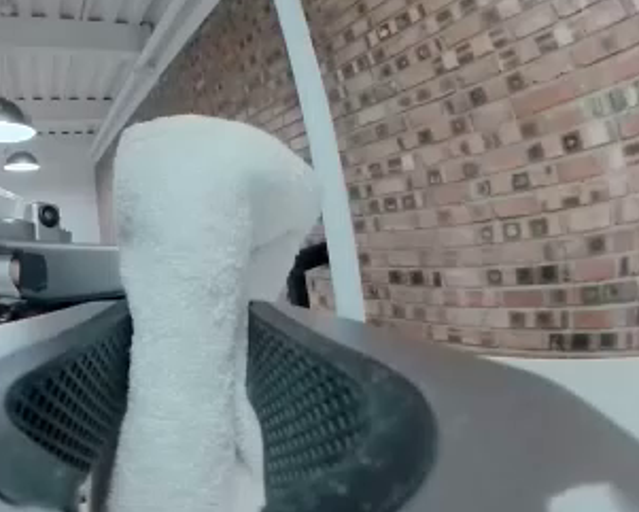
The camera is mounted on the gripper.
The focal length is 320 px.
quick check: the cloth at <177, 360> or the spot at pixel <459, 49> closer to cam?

cloth at <177, 360>

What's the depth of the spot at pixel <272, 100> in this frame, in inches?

52.6

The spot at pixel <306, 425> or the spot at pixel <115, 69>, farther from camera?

spot at pixel <115, 69>

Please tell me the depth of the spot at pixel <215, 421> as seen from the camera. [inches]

4.2

